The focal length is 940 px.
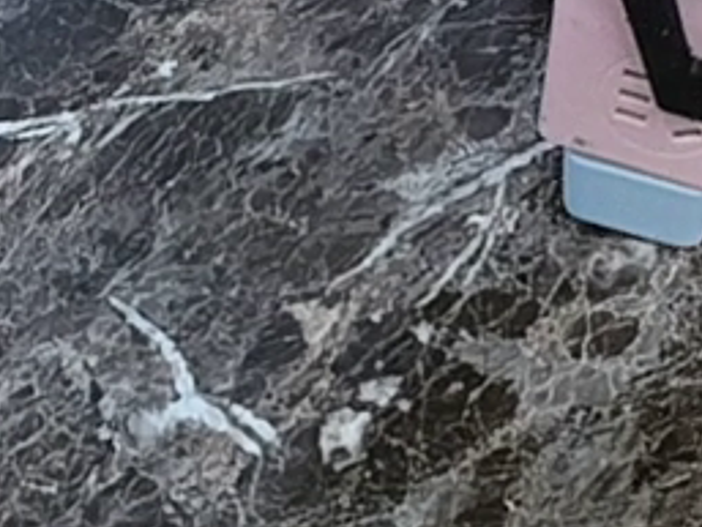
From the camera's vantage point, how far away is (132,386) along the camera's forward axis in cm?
24.8

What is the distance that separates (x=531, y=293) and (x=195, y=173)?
0.372 feet

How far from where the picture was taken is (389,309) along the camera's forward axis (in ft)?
0.824

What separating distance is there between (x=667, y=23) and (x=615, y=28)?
0.022 metres

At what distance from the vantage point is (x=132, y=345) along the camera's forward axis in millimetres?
256

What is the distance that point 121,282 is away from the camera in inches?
10.63

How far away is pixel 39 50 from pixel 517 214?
0.661 feet

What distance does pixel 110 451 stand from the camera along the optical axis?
23.6 centimetres

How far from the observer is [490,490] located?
215 millimetres

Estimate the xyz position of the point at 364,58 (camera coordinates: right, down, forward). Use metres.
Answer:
(0.005, -0.069, 0.313)

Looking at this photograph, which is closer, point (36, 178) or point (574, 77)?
point (574, 77)

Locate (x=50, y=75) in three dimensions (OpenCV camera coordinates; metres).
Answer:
(-0.113, -0.070, 0.336)

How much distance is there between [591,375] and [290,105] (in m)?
0.136

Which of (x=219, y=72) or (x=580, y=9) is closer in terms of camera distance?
(x=580, y=9)

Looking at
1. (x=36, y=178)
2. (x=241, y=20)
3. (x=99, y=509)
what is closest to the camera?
(x=99, y=509)

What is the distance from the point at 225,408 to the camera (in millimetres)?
240

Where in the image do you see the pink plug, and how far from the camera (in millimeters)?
(602, 91), 214 millimeters

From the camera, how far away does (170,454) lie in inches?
9.20
